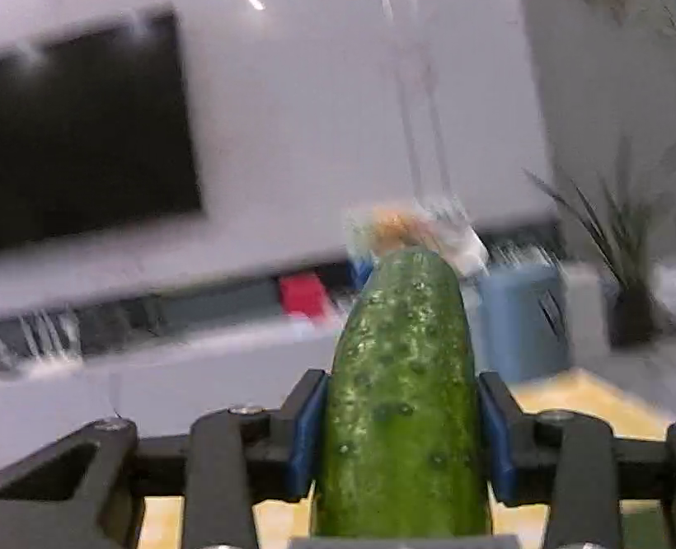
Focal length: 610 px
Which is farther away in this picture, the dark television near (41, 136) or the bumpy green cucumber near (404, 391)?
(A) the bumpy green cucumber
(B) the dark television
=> (B) the dark television
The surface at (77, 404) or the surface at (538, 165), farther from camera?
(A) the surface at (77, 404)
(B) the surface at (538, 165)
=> (B) the surface at (538, 165)
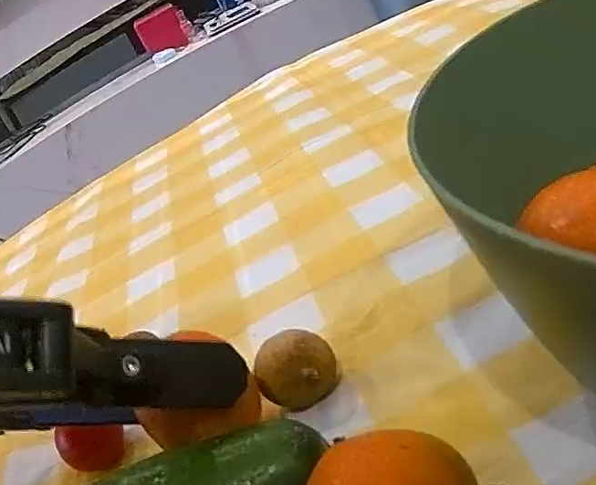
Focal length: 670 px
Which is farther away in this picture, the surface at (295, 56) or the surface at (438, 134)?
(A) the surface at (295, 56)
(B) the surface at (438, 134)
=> (A) the surface at (295, 56)
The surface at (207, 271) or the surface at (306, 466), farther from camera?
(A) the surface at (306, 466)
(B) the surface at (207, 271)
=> (B) the surface at (207, 271)
